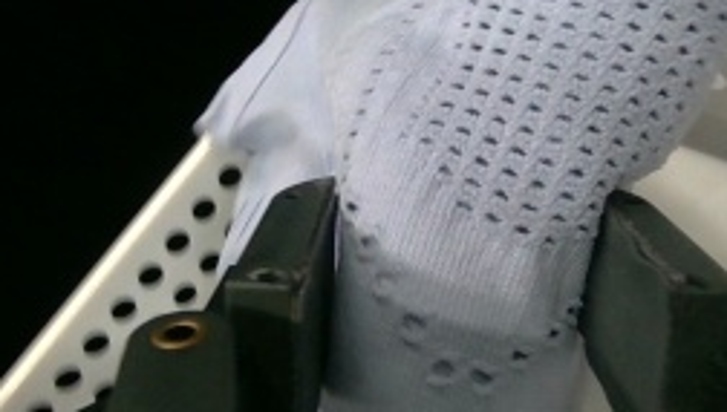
What's the camera depth reading for the spot at (434, 194)? Report lengths in millimeters. Return JSON.
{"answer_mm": 88}
Say the depth of the cloth at (532, 79). Report lengths in millimeters. Return JSON.
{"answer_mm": 87}
Find the depth of the spot at (639, 226). Report lengths in millimeters. Return JSON.
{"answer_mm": 80}
Can you tell me whether the spot at (702, 387) or the spot at (439, 399) is closer to the camera? Return JSON.
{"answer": "spot at (702, 387)"}
Give me the depth of the spot at (656, 387). Report lengths in millimeters. Return JSON.
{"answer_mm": 71}
Looking at this photo, what's the depth of the spot at (572, 50)? Report lengths in millimeters. Return JSON.
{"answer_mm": 86}
